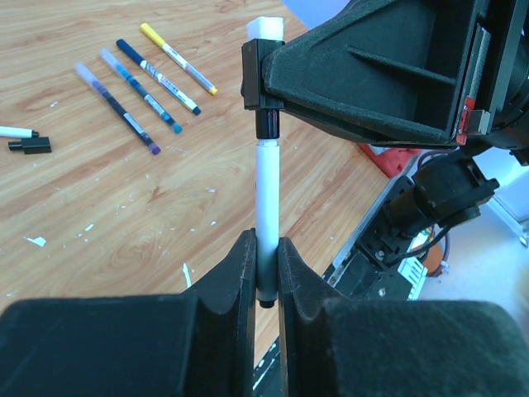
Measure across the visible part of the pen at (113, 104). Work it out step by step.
Physical size ≈ 14.8 cm
Edges: (76, 63), (157, 153)
Apparent size = √((157 - 76)² + (153 - 63)²) = 121 px
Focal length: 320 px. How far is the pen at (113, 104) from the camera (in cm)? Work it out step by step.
Distance = focal length · physical size / apparent size = 320 · 14.8 / 121 = 39.1 cm
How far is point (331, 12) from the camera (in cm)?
67.8
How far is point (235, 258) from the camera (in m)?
0.11
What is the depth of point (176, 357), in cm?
3.6
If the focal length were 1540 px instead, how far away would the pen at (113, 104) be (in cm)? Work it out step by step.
Distance = focal length · physical size / apparent size = 1540 · 14.8 / 121 = 188.4 cm
